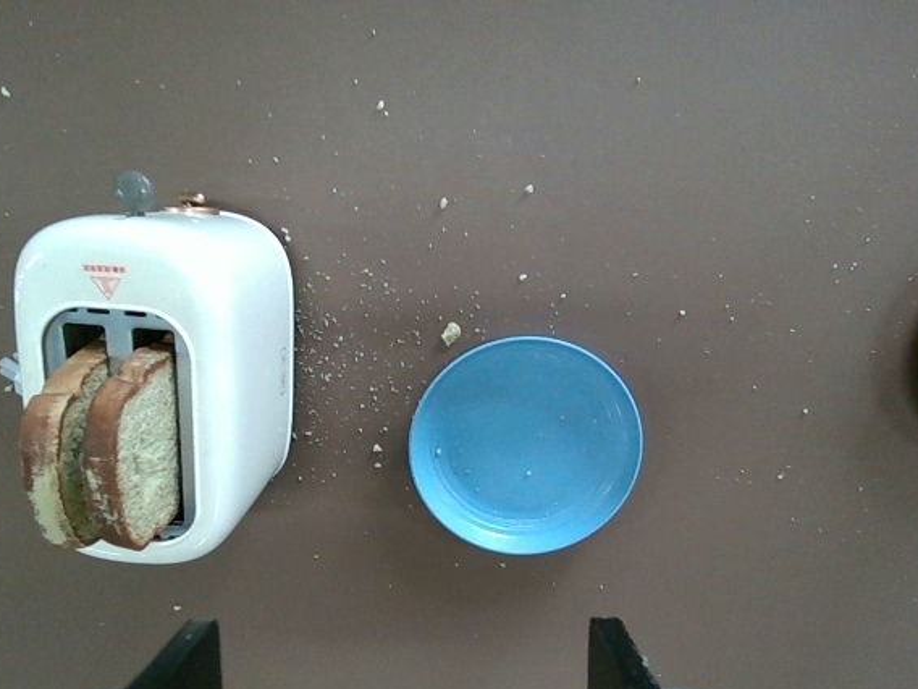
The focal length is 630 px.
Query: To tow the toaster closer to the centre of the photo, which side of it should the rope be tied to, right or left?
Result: right
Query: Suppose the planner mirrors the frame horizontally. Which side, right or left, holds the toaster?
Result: right
